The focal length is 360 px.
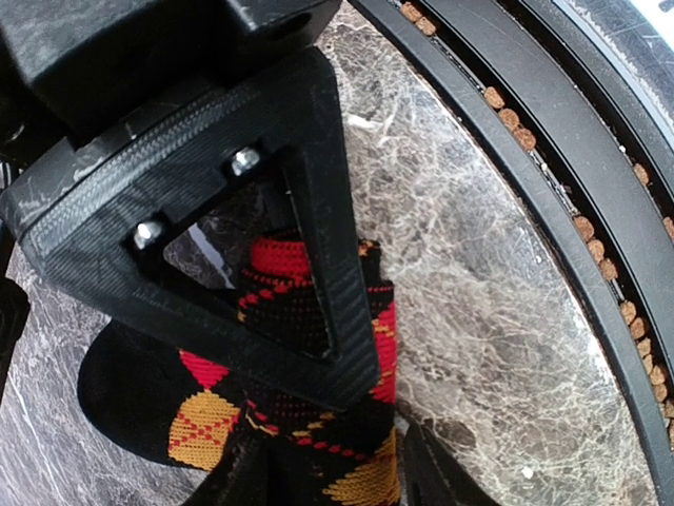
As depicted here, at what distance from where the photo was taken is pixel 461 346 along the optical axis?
4.10 inches

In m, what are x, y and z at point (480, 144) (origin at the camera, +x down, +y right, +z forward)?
(-0.034, 0.047, 0.102)

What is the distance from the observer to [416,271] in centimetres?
10.8

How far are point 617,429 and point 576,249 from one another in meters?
0.07

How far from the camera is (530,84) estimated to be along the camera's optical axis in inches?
3.75

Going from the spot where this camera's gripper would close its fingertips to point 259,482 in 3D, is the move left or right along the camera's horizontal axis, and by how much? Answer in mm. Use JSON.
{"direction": "left", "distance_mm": 19}

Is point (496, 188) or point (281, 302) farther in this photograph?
point (496, 188)

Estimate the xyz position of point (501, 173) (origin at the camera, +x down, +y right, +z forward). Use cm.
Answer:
(-2.5, 5.3, 10.1)

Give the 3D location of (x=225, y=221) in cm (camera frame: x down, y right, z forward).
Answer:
(-1.2, -3.7, 12.8)

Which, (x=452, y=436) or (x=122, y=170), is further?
(x=452, y=436)

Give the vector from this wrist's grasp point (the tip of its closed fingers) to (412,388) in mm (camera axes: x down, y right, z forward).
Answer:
(-11, 24, 16)

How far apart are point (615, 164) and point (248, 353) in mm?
119

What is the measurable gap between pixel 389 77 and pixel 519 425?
0.12 m

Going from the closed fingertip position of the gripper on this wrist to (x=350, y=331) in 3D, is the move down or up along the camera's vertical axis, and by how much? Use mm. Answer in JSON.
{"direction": "up", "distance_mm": 37}

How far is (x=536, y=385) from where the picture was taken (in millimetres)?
96

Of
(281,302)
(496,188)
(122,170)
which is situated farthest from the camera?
(496,188)

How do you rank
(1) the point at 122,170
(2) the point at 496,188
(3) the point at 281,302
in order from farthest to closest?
(2) the point at 496,188
(3) the point at 281,302
(1) the point at 122,170

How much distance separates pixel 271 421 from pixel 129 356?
0.08 m

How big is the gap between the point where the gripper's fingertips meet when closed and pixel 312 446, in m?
0.01

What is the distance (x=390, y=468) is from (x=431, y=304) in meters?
0.05

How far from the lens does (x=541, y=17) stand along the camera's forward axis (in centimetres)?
9.1

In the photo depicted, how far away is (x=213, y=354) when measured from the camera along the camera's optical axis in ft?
0.22

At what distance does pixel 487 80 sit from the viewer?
0.10 metres

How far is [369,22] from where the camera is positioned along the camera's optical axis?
0.365 feet

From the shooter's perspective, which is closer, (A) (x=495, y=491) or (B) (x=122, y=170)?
(B) (x=122, y=170)

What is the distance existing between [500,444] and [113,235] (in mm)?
123

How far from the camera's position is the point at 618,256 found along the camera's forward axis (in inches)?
3.49
